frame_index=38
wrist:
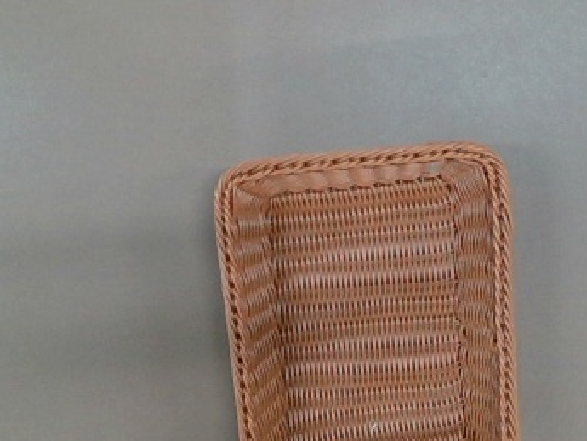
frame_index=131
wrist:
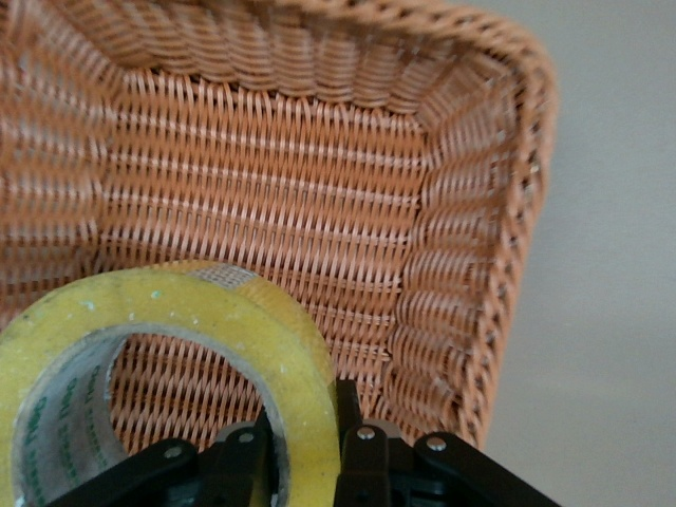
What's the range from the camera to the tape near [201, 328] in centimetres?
12.0 cm
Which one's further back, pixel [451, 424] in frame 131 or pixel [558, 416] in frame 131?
Pixel [558, 416] in frame 131
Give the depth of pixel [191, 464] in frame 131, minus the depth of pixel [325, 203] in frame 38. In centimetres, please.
-49.3 cm
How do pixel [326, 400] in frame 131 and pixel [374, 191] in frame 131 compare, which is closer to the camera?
Pixel [326, 400] in frame 131
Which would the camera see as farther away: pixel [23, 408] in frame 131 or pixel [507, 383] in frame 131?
Pixel [507, 383] in frame 131
